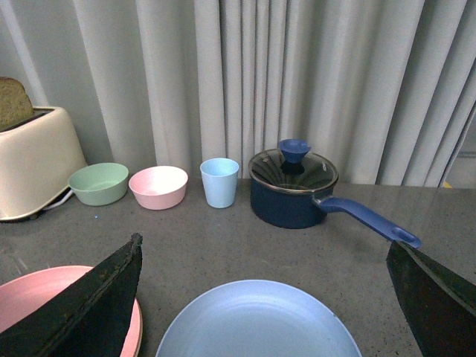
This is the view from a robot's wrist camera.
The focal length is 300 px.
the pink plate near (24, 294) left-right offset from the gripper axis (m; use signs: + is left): 0.286
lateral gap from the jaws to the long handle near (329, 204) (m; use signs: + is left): -0.135
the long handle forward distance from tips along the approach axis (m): 0.310
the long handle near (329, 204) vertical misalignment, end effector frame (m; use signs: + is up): -0.193
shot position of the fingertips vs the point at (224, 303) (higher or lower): higher
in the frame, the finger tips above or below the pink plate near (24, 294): above
